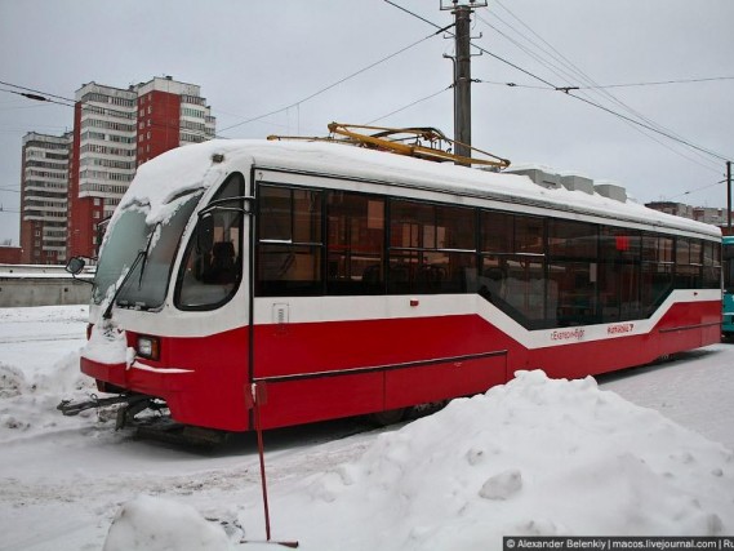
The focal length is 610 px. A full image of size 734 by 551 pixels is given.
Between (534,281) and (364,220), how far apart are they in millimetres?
3422

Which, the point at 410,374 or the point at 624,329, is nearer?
the point at 410,374

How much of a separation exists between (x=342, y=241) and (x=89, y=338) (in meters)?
2.94

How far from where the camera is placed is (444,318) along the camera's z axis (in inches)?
305

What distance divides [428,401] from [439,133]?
444 centimetres

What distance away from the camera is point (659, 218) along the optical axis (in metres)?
12.3

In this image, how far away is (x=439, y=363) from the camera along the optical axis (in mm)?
7696

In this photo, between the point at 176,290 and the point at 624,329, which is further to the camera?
the point at 624,329

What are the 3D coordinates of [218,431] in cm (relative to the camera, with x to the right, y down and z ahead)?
(-154, 162, 636)

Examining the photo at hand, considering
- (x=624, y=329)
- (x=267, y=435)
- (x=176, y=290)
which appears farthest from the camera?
(x=624, y=329)

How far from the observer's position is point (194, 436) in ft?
20.7

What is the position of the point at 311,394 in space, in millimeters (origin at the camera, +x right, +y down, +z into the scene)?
(-582, 1246, 6432)

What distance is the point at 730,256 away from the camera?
61.9 ft

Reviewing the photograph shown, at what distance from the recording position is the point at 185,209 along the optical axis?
607cm

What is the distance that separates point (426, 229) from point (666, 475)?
4275mm

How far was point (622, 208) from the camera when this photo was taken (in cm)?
1124

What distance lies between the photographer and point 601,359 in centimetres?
1062

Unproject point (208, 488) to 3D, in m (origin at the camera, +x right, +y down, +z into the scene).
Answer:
(-1.37, 1.84, 5.30)

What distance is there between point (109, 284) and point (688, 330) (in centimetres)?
1215

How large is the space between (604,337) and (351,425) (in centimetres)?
528

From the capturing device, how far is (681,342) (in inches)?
525

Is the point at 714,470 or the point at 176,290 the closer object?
the point at 714,470

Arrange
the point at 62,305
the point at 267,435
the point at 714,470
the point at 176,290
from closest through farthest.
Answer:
the point at 714,470 → the point at 176,290 → the point at 267,435 → the point at 62,305
